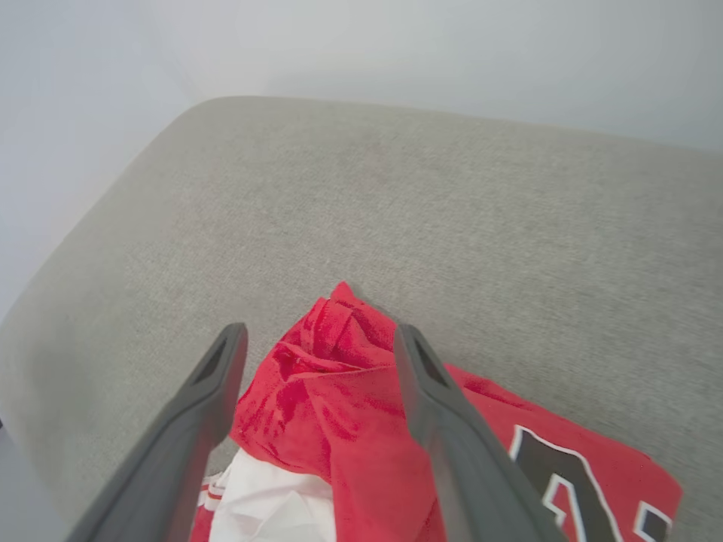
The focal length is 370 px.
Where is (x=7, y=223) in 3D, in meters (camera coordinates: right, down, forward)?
(-0.776, -0.106, 0.715)

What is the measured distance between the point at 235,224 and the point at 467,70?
13.95 inches

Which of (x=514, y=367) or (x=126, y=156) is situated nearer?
(x=514, y=367)

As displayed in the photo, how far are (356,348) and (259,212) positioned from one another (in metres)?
0.197

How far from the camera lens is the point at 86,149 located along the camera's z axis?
798 mm

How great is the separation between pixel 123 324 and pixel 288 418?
9.06 inches

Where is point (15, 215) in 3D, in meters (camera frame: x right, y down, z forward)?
(-0.764, -0.123, 0.724)

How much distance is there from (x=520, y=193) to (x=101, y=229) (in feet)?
1.547

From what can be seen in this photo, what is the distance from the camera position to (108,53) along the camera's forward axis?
765mm

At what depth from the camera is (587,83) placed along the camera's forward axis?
43.2cm

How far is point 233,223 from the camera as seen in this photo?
36.1 cm

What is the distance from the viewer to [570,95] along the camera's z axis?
1.481ft

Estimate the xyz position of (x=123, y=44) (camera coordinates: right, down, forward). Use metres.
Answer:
(-0.542, -0.522, 0.781)

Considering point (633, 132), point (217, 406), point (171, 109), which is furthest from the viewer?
point (171, 109)

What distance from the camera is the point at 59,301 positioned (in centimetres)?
38.5

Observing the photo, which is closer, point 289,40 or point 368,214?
point 368,214

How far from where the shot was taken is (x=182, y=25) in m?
0.689

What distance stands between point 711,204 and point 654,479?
0.188m

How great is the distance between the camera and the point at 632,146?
12.10 inches

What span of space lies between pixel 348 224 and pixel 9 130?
834 millimetres

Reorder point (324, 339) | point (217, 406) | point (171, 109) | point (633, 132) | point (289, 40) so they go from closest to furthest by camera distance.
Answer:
point (217, 406) → point (324, 339) → point (633, 132) → point (289, 40) → point (171, 109)

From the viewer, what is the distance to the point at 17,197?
716 mm

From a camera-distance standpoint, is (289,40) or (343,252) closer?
(343,252)
